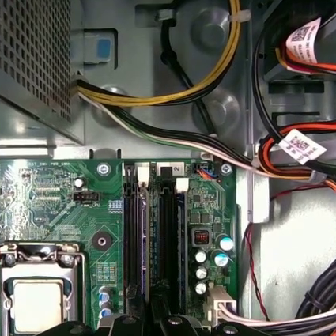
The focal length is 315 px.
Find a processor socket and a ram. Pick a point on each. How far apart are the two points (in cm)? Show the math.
Processor socket: pixel (36, 303), depth ~ 18.4 cm
Ram: pixel (147, 235), depth ~ 17.3 cm
Difference across the image ~ 7.7 cm
Depth difference = 18.4 - 17.3 = 1.1 cm
Total distance = sqrt(difference across the image**2 + depth difference**2) = sqrt(7.7**2 + 1.1**2) = 7.8 cm
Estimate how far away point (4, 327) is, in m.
0.184
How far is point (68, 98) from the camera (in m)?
0.157
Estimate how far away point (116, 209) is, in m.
0.188
